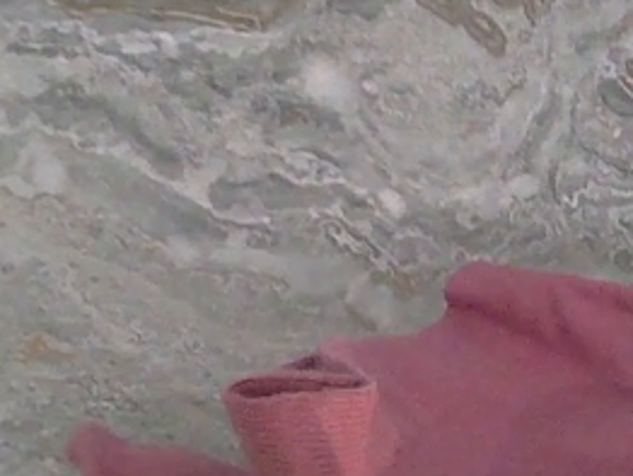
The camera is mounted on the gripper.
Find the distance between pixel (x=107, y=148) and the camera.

About 28.4 centimeters

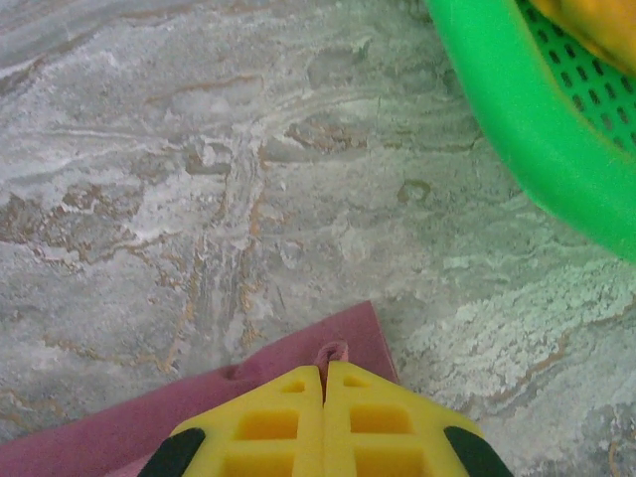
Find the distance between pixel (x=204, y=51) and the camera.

About 21.2 centimeters

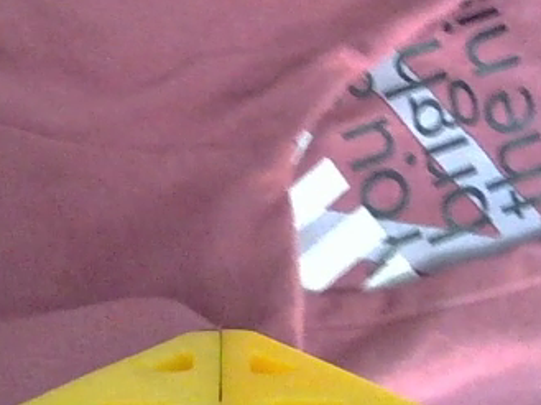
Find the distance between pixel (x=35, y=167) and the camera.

About 16.0 centimeters

